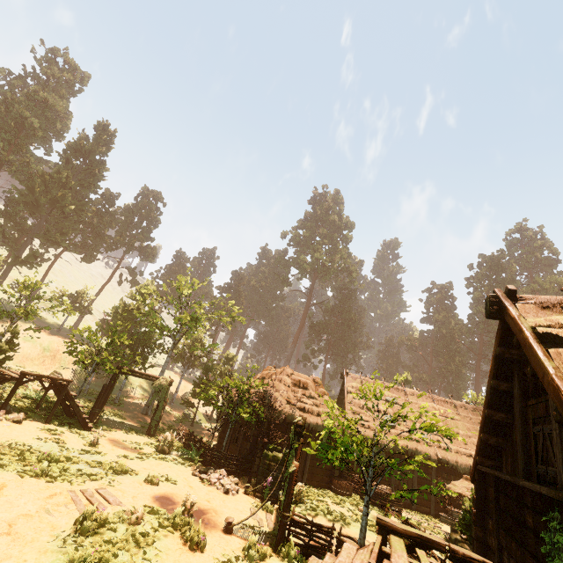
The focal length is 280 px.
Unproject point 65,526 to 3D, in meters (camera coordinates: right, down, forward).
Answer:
(-5.16, 5.86, 6.73)

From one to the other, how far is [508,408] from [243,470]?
1289cm

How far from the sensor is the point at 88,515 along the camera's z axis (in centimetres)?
690

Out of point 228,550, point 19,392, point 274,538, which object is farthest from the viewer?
point 19,392

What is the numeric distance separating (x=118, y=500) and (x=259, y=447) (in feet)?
29.2

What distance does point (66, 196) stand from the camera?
39.6 meters

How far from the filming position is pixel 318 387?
67.4 ft

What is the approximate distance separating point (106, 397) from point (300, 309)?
6075 centimetres

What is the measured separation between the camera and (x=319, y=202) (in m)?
70.6

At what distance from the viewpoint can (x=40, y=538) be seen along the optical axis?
243 inches

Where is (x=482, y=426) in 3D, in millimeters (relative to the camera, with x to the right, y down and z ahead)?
(5969, 4297, 8359)

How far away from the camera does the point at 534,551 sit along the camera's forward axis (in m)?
5.14

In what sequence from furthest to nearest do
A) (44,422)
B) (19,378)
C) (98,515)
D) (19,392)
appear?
(19,392)
(44,422)
(19,378)
(98,515)

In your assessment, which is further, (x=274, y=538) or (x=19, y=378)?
(x=19, y=378)

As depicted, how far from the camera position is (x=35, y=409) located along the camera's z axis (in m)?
14.1

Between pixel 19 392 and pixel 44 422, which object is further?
pixel 19 392

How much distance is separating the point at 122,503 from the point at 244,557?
13.3ft

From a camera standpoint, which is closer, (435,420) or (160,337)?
(435,420)

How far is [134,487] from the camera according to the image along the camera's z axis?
32.6 ft

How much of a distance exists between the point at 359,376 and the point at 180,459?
620 inches

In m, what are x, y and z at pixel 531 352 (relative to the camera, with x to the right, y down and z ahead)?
(4.68, 1.32, 5.26)

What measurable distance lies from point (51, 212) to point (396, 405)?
5149 centimetres

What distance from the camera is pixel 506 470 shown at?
25.8 feet
